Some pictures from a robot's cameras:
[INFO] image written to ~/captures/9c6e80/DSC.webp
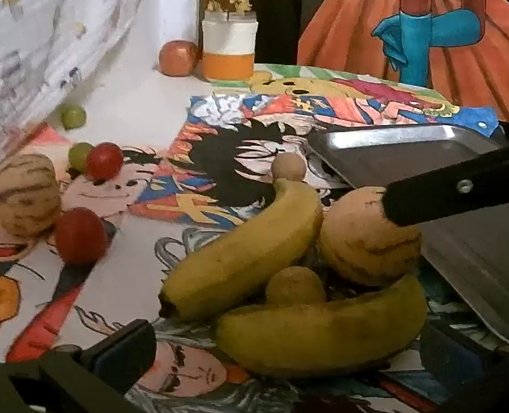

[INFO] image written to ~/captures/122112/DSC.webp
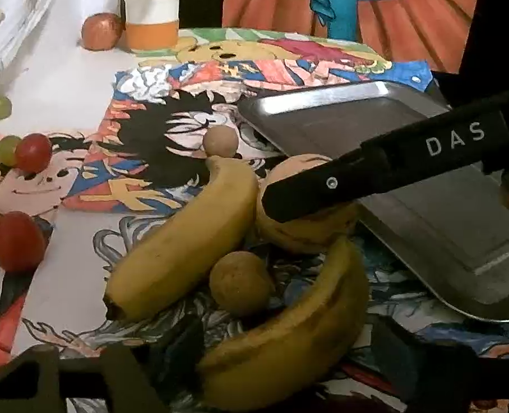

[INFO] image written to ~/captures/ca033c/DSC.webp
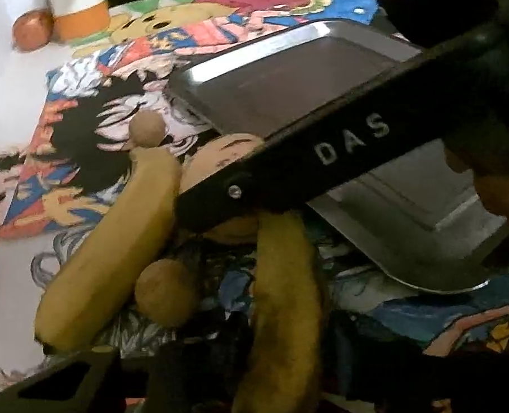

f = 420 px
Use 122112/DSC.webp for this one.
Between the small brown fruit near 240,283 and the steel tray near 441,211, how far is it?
~16.3 centimetres
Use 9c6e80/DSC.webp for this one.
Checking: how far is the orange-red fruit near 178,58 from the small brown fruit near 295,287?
Somewhere around 52.6 centimetres.
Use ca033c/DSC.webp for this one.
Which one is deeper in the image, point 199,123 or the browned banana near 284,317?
My answer is point 199,123.
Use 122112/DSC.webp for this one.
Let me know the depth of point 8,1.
Point 8,1 sits about 31.7 centimetres away.
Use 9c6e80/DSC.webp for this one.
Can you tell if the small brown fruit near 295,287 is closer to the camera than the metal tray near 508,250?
yes
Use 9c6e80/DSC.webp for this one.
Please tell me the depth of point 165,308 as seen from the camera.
Looks like 17.4 centimetres.
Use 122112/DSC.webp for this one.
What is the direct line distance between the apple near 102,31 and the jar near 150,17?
Close to 8.6 centimetres.
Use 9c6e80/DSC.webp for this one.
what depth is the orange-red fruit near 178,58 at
About 61.0 centimetres from the camera.
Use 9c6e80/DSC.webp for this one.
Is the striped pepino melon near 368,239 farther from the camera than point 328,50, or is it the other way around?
Probably point 328,50.
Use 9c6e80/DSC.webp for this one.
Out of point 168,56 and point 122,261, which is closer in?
It looks like point 122,261 is nearer.
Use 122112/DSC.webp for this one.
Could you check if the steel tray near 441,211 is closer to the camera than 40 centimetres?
yes
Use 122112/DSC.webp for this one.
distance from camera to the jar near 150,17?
Estimated at 52.6 centimetres.
